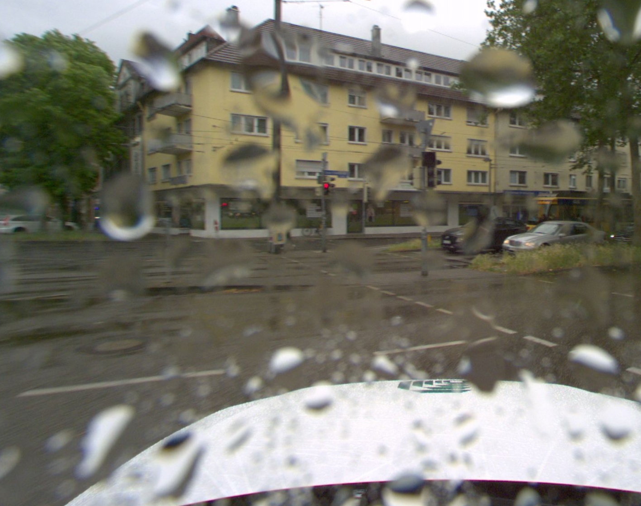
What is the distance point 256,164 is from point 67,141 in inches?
456

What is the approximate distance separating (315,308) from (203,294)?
285 cm

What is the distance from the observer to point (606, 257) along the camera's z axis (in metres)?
11.9

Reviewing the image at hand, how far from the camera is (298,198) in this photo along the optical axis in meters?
32.0

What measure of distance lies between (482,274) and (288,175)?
875 inches

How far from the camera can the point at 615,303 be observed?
690 centimetres

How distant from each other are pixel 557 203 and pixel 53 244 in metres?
29.5

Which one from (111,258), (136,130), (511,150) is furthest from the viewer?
(136,130)

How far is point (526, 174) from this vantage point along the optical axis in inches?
1509

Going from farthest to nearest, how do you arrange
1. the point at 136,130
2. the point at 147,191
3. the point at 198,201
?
the point at 136,130 > the point at 147,191 > the point at 198,201

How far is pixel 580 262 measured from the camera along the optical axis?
11.7 metres

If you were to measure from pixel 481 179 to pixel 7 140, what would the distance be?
36.0 m

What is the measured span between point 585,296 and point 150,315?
24.7ft

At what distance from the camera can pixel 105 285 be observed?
372 inches

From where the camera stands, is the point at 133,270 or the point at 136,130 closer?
the point at 133,270

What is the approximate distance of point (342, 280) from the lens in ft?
34.3

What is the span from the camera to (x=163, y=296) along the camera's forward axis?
934cm

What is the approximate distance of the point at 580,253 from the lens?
11.8 metres

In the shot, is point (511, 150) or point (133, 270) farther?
point (511, 150)

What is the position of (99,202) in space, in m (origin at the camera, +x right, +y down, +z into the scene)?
(-23.35, -5.72, 55.36)

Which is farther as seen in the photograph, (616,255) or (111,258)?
(111,258)

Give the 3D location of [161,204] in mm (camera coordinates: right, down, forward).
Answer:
(-11739, -3880, 37939)

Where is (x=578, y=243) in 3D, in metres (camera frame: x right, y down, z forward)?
(8.36, -0.22, 12.85)
